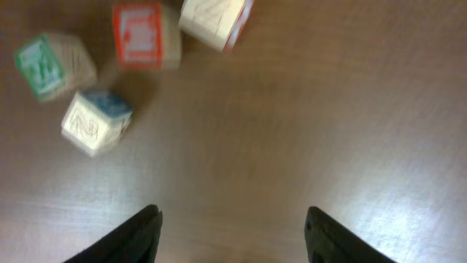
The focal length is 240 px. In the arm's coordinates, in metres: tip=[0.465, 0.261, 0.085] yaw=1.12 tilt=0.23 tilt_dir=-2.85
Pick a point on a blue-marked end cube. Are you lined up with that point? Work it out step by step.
Blue-marked end cube: at (106, 101)
Where the gripper would land: (250, 146)
Error right in the image ≈ -0.105 m
Error up in the image ≈ 0.035 m
Image right, in the arm's axes = (cos(yaw), sin(yaw)) = (cos(1.12), sin(1.12)) = (0.436, 0.900)
Image up, in the arm's axes = (-sin(yaw), cos(yaw)) = (-0.900, 0.436)
Move = error right × image right + error up × image up = -0.105 × (0.436, 0.900) + 0.035 × (-0.900, 0.436) = (-0.077, -0.079) m
New position = tip + move = (0.465, 0.261) + (-0.077, -0.079) = (0.388, 0.182) m
Distance to move = √((-0.077)² + (-0.079)²) = 0.110 m
Lined up (within 0.02 m)? 0.110 ≥ 0.02, so no
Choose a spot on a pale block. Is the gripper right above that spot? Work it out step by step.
Pale block: at (98, 117)
Where the gripper would land: (250, 146)
Error right in the image ≈ -0.101 m
Error up in the image ≈ 0.025 m
Image right, in the arm's axes = (cos(yaw), sin(yaw)) = (cos(1.12), sin(1.12)) = (0.436, 0.900)
Image up, in the arm's axes = (-sin(yaw), cos(yaw)) = (-0.900, 0.436)
Move = error right × image right + error up × image up = -0.101 × (0.436, 0.900) + 0.025 × (-0.900, 0.436) = (-0.067, -0.080) m
New position = tip + move = (0.465, 0.261) + (-0.067, -0.080) = (0.398, 0.181) m
Distance to move = √((-0.067)² + (-0.080)²) = 0.104 m
Lined up (within 0.02 m)? 0.104 ≥ 0.02, so no
